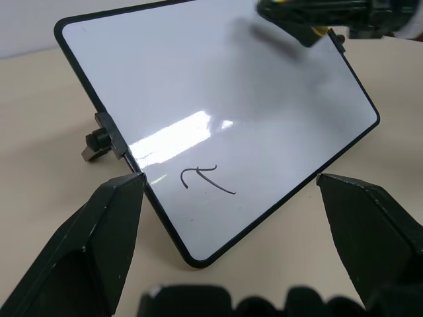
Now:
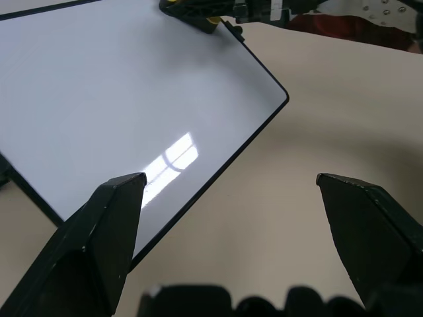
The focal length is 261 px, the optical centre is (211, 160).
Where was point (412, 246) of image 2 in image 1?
on the gripper
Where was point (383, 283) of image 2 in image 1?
on the gripper
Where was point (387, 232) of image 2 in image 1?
on the gripper
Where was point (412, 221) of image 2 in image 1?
on the gripper
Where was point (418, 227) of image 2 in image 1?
on the gripper
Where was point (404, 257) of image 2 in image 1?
on the gripper
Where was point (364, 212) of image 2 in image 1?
on the gripper
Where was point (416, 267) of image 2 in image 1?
on the gripper
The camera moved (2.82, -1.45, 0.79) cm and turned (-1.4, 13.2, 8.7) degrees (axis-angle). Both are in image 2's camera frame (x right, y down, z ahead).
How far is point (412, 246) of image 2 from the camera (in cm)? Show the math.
Same point in image 1: it moves with the camera, so can't triangulate
Depth ~ 5.8 cm
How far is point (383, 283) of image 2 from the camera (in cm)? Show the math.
Same point in image 1: it moves with the camera, so can't triangulate
Depth ~ 6.5 cm
